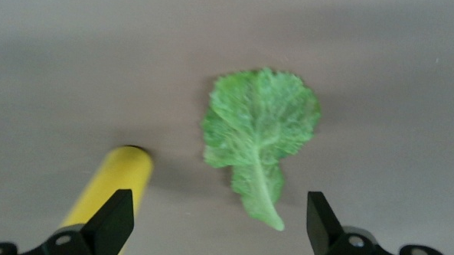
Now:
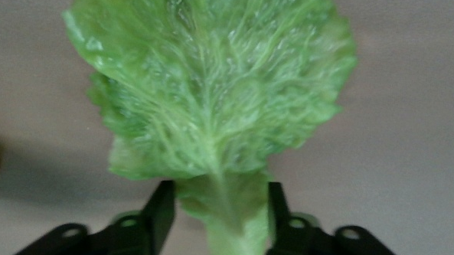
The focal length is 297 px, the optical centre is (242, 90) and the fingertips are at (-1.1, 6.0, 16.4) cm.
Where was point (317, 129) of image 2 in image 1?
[303, 144]
